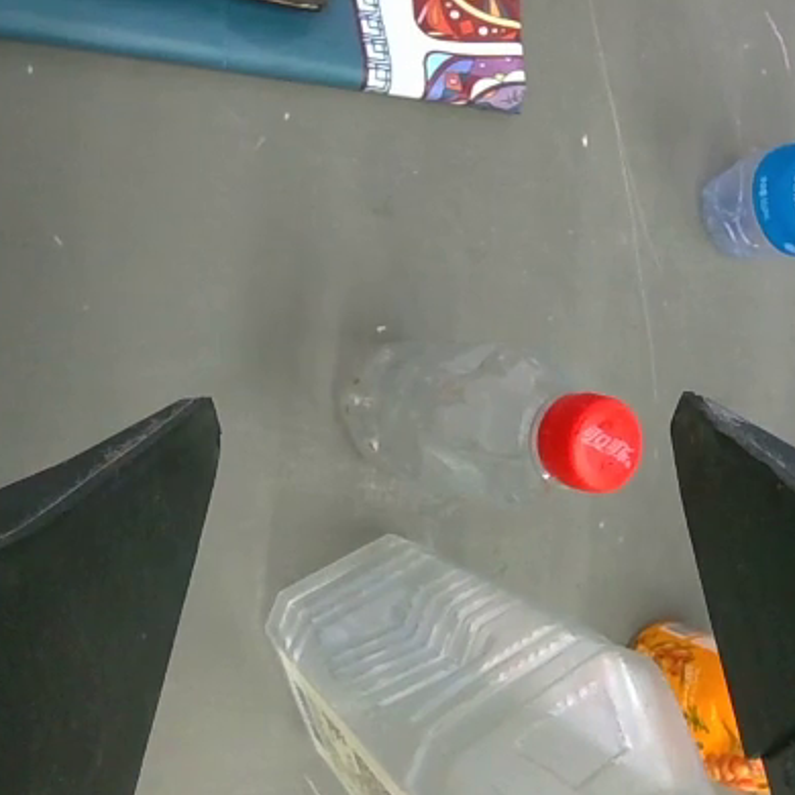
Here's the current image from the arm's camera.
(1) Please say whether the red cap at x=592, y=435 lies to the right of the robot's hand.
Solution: Yes.
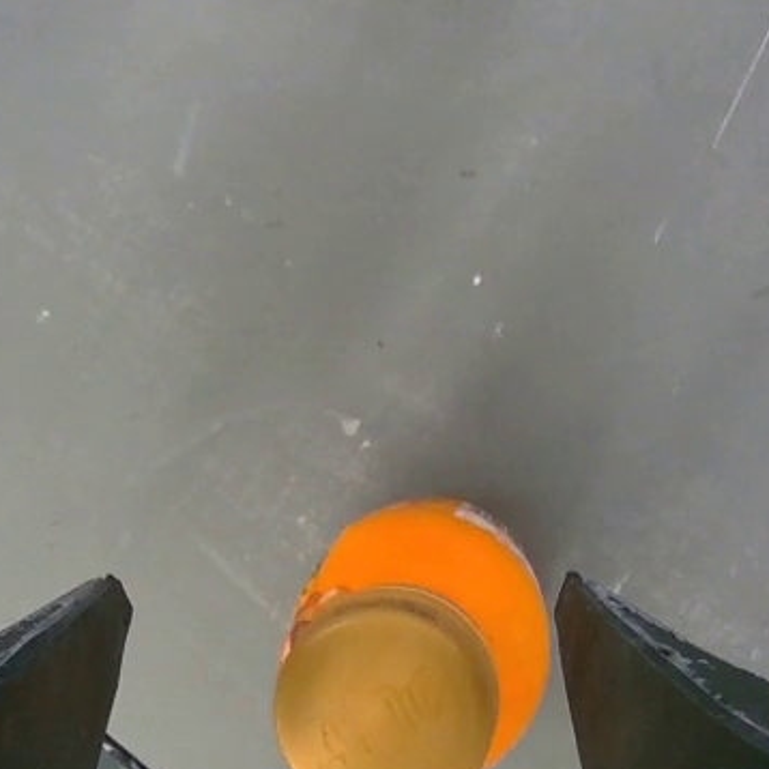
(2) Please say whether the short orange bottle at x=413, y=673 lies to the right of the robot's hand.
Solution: Yes.
